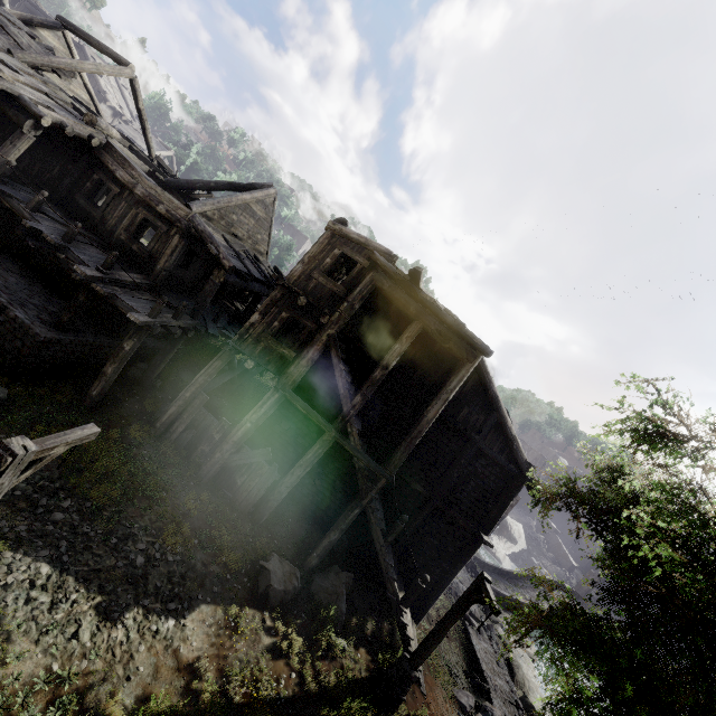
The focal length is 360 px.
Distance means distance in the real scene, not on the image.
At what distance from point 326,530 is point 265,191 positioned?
49.9ft

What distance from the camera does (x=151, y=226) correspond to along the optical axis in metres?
23.0

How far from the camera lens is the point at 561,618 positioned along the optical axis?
7.65 m

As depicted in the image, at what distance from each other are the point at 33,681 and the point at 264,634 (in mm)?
4972

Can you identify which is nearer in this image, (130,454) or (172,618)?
(172,618)

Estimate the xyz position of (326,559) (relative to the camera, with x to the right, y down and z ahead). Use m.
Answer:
(-1.16, 7.38, 13.08)

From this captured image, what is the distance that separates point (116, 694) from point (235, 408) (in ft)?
34.7

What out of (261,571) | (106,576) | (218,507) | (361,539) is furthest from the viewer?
(361,539)

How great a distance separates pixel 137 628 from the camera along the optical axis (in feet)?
26.1

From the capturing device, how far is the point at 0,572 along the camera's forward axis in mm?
7164

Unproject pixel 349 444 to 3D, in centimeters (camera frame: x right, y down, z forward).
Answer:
(-29, 297, 1225)

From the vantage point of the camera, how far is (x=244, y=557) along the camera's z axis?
36.2ft

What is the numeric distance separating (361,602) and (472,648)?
7848mm

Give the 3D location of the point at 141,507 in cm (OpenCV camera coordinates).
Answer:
(-608, 419, 1005)

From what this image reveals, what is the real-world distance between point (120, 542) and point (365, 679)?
8211 millimetres

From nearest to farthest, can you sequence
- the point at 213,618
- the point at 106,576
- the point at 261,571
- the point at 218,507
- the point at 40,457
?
the point at 40,457, the point at 106,576, the point at 213,618, the point at 261,571, the point at 218,507

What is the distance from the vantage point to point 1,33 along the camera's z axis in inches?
571

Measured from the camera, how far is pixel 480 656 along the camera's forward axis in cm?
1661

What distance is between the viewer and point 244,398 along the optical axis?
1778 cm

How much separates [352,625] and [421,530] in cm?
425

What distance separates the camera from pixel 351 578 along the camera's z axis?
1245 centimetres

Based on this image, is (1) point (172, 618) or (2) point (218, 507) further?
(2) point (218, 507)
